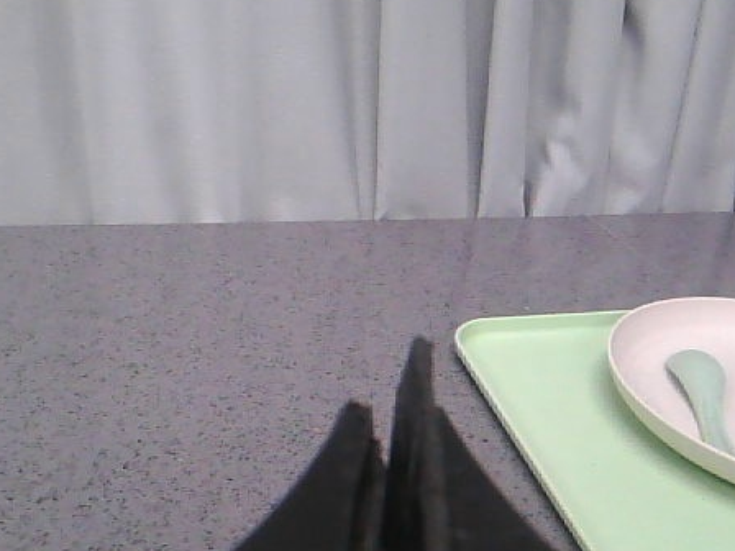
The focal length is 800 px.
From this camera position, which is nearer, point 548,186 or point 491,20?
point 491,20

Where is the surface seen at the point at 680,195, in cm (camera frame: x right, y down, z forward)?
(34.9, -8.9, 88.8)

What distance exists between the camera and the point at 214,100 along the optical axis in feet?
2.373

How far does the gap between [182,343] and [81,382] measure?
2.88 inches

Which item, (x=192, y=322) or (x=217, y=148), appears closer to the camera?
(x=192, y=322)

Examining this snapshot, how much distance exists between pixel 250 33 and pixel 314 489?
26.04 inches

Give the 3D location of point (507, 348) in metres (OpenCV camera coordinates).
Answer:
(0.100, 0.052, 0.571)

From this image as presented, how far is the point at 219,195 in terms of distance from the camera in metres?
0.764

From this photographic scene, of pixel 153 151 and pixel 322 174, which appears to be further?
pixel 322 174

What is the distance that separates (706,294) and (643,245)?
108 mm

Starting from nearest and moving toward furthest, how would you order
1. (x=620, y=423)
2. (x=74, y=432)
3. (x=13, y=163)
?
1. (x=74, y=432)
2. (x=620, y=423)
3. (x=13, y=163)

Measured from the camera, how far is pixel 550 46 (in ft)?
2.580

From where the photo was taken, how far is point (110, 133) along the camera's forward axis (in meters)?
0.713

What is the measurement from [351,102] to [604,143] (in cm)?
27.4

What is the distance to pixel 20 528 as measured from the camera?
0.390m

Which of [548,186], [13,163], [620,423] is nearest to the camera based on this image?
[620,423]

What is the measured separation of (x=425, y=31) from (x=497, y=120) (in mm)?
118

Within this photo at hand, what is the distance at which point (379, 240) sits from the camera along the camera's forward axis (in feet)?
2.472

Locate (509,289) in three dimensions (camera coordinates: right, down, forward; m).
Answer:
(0.119, 0.012, 0.669)

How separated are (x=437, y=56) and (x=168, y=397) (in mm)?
417

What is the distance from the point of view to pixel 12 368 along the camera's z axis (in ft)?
1.695

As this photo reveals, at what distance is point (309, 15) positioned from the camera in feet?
2.331

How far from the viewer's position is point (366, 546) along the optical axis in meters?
0.088
